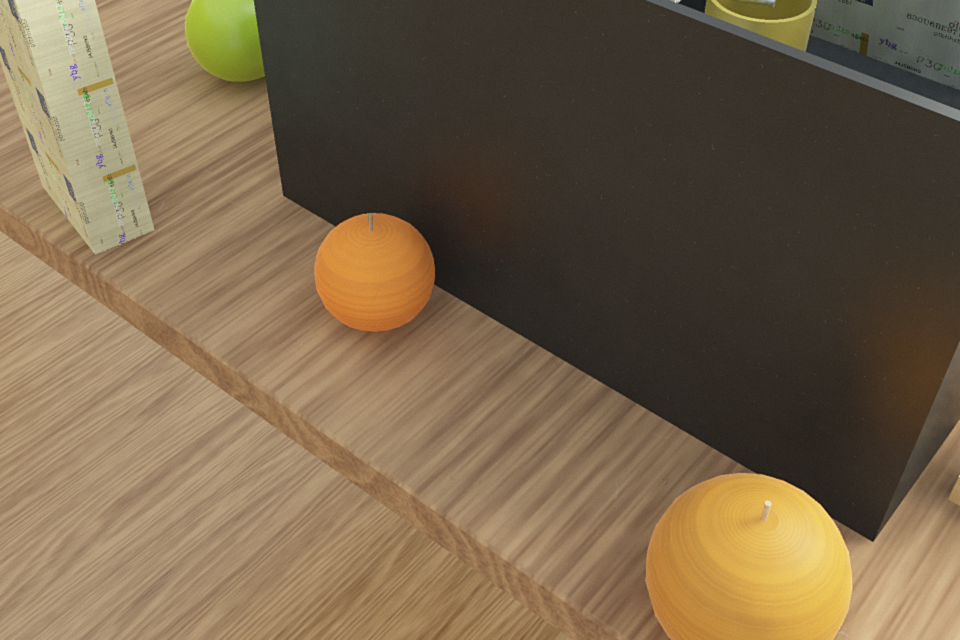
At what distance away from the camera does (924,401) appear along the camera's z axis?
45.2 centimetres

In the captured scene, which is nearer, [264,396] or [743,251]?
[743,251]

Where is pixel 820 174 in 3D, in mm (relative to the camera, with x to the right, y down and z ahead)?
(130, -55, 426)

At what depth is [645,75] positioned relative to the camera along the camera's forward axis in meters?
0.456

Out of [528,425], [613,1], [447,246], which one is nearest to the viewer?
[613,1]

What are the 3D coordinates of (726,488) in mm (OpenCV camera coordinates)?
(99, 68, 450)

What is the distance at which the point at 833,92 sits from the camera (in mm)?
403

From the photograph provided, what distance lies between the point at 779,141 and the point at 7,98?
572 mm

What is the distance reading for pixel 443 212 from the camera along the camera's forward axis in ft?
1.965

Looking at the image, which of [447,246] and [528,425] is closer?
[528,425]

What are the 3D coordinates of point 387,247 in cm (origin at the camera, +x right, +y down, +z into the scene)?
(-4.8, -3.7, 57.8)

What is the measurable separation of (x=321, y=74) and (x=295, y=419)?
186mm

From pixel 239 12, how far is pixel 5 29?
0.186 metres

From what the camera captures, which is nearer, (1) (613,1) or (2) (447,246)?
(1) (613,1)

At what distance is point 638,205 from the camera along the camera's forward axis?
499mm

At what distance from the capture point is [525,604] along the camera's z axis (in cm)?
52.4

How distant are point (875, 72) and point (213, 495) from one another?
0.918m

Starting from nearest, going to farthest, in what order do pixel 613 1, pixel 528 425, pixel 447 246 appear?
pixel 613 1
pixel 528 425
pixel 447 246

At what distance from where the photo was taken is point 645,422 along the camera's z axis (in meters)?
0.569

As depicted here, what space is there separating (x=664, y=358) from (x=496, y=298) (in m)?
0.108

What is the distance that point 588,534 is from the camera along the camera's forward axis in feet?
1.707

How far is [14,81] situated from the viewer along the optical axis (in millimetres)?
635

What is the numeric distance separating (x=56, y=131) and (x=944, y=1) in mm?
559
